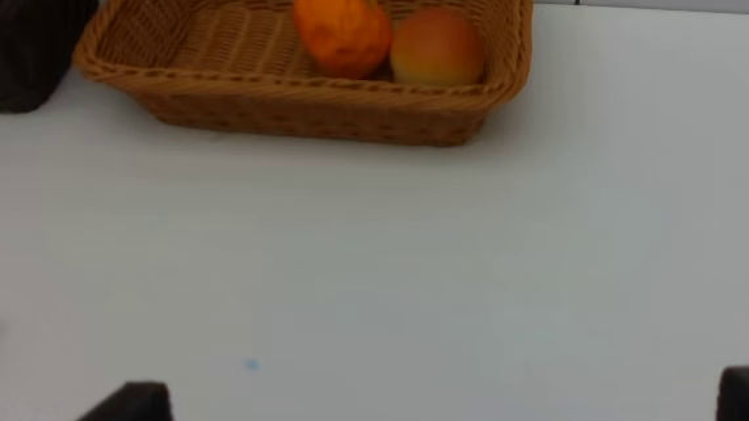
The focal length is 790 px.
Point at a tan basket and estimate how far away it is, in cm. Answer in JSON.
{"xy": [302, 110], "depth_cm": 48.1}
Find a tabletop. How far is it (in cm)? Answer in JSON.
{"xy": [551, 235], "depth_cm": 44.7}
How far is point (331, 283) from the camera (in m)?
0.43
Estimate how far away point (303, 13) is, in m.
0.51
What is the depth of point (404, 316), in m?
0.41
